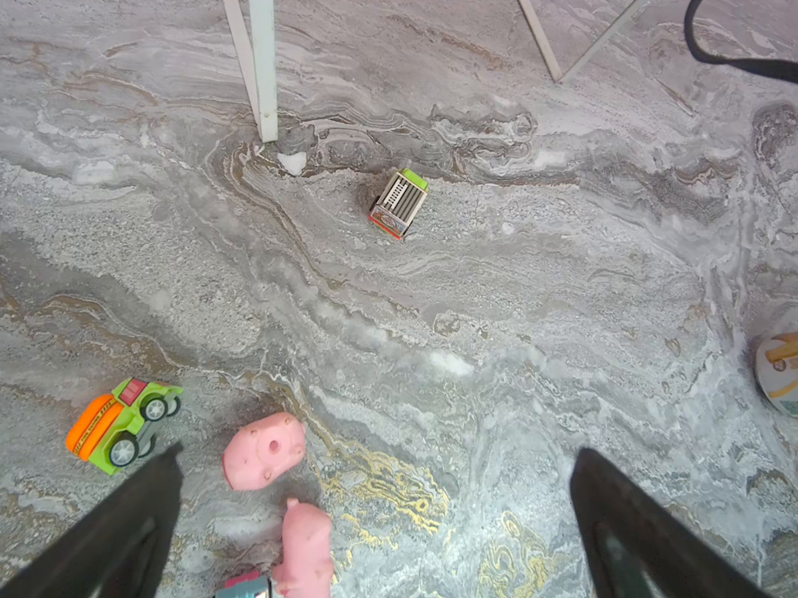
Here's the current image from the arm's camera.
How big is the gap between the gripper tips and the orange-green truck located at (119, 423)?
(A) 25.3 cm
(B) 12.8 cm
(C) 35.5 cm
(D) 18.0 cm
(D) 18.0 cm
